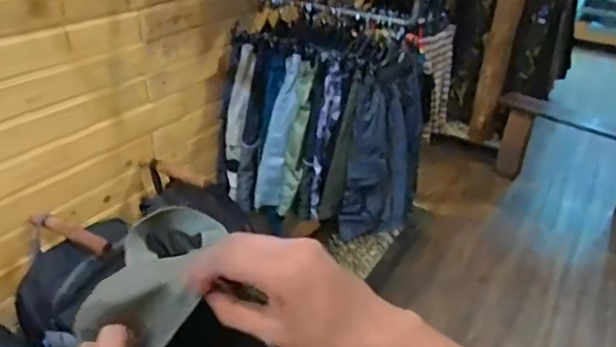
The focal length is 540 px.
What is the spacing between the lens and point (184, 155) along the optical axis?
1.523 meters

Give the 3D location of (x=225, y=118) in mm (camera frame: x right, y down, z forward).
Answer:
(-235, -158, 1597)

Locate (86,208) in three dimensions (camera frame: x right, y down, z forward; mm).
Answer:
(-498, 81, 1264)

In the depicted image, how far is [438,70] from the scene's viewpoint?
2.123 meters

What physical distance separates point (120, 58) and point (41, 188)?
324 mm

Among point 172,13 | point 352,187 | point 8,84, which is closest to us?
point 8,84

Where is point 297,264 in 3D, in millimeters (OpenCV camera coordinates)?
(-6, 58, 345)

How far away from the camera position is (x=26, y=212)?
1.139m

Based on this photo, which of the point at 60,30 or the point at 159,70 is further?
the point at 159,70

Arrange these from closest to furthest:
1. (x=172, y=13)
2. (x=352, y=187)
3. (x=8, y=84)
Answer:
(x=8, y=84) → (x=172, y=13) → (x=352, y=187)

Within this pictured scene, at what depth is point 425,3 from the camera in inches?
79.27

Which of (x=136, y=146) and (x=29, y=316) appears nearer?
(x=29, y=316)

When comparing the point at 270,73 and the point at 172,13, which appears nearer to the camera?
the point at 172,13

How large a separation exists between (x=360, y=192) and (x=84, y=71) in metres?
0.740

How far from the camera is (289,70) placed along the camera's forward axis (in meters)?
1.477

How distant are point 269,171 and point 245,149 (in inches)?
3.76

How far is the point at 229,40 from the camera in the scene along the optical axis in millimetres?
1562

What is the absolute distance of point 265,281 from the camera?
0.346 meters

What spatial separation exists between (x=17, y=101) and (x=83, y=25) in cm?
19.9

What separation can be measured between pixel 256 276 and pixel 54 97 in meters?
0.944

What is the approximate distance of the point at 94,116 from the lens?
1226mm

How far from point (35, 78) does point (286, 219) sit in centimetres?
76.1

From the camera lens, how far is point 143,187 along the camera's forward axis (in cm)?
139.4
